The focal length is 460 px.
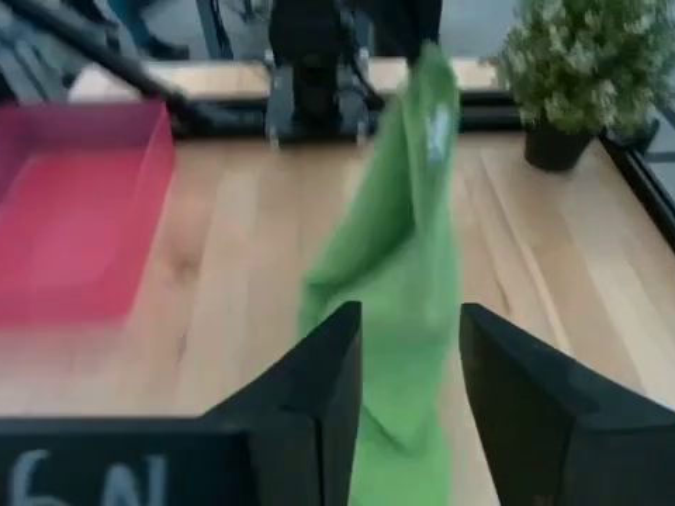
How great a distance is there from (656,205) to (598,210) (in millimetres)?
60

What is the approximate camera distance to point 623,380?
1.199ft

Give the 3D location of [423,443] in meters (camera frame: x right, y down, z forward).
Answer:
(0.064, 0.140, 0.332)

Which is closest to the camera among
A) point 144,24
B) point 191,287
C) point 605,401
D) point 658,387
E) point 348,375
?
point 605,401

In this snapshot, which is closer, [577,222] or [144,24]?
[577,222]

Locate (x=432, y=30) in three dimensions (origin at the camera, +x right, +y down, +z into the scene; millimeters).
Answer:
(46, -108, 217)

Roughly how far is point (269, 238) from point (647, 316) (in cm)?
37.6

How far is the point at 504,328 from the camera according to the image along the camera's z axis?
0.286ft

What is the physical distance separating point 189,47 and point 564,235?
2.356 m

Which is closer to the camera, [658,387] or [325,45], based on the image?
[658,387]

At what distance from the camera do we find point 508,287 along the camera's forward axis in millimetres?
431

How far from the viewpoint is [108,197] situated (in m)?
0.523

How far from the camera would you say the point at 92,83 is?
2.103ft

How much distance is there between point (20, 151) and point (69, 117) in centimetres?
6.9

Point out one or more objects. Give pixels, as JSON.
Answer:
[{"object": "hanging cloth", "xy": [395, 281]}]

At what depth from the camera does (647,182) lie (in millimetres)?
495

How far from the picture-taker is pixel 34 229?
1.618ft

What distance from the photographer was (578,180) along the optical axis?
52.6 centimetres
